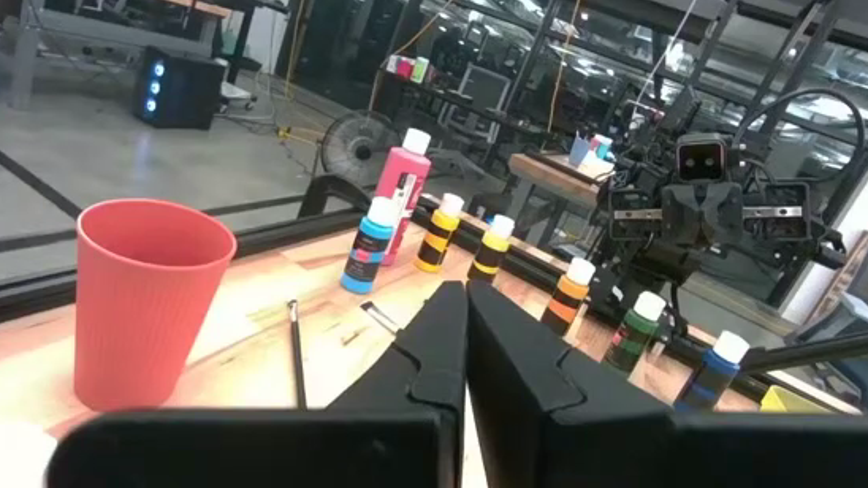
- Q: lateral offset of the orange cup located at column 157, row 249 from the end effector's fingertips. Use a full sentence.
- Compared with the fingertips, the orange cup sits off to the side by 168mm to the left.
- How far from the camera would you say the blue bottle located at column 376, row 233 is? Use a full sentence.
- The blue bottle located at column 376, row 233 has a depth from the camera of 515mm.
- Compute the distance along the gripper's forward axis from the finger tips to the orange cup. Use a full sentence.
- Only counting the approach direction, the orange cup is forward of the fingertip plane by 175mm.
- do i go right to grab the blue bottle located at column 376, row 233? True or false?
- false
